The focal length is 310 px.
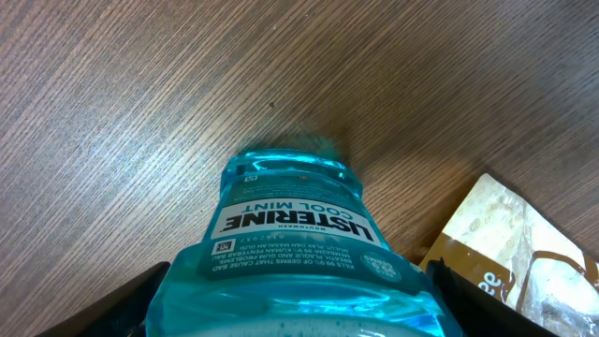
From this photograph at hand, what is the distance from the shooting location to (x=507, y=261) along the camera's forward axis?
0.194 m

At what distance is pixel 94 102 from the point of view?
0.172 m

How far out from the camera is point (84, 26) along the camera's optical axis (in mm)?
159

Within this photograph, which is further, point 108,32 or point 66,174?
point 66,174

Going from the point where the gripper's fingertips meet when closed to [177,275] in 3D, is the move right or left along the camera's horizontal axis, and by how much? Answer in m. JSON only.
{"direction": "left", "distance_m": 0.028}

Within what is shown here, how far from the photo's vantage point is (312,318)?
6.2 centimetres

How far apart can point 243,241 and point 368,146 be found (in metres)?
0.128

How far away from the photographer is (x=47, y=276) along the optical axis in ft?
0.676

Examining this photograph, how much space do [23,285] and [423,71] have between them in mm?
297

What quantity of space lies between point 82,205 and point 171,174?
6.2 cm

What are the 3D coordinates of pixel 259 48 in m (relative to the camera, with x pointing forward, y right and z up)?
(0.167, -0.022, 0.067)

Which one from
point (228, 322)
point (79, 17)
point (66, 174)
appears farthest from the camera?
point (66, 174)

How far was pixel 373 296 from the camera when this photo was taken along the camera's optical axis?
0.214 feet

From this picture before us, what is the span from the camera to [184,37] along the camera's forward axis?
0.164 m

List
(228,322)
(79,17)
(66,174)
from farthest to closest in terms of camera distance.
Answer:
(66,174), (79,17), (228,322)

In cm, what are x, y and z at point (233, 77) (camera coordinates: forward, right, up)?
(17.1, -3.8, 5.2)

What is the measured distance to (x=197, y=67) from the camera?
16.9 centimetres

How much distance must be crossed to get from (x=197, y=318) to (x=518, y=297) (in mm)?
219

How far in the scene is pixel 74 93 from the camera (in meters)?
0.169

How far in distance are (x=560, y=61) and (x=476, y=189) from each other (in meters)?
0.090

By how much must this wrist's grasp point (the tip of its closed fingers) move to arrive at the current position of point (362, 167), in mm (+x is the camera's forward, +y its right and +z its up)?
(97, 41, 35)

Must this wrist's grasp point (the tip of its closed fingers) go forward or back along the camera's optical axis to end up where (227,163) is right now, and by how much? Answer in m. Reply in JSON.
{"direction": "forward", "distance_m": 0.090}

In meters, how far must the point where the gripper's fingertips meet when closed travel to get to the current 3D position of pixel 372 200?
0.117

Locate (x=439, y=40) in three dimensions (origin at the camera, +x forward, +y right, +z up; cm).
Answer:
(17.1, 7.9, 7.3)

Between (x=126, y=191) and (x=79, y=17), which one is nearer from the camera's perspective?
(x=79, y=17)

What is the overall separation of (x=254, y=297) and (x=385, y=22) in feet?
0.522

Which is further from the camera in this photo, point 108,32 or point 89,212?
point 89,212
